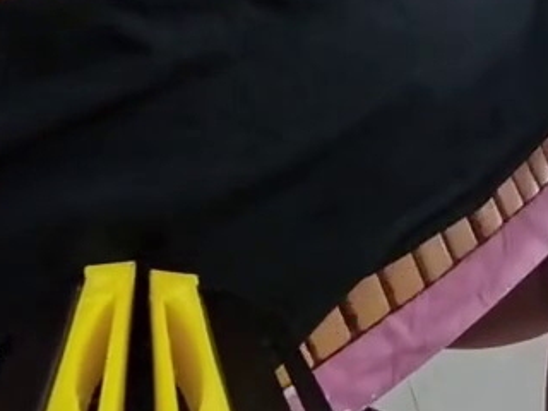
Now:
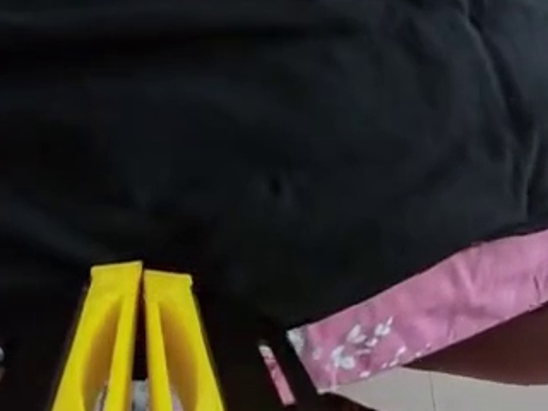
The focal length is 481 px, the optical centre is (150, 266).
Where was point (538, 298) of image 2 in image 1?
[484, 308]
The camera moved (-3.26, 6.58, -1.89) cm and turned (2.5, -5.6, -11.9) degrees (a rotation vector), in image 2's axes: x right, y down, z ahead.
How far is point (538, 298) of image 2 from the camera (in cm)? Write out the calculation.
Match in image 1: (484, 308)
Lens distortion: too large to triangulate
Depth ≈ 27.3 cm
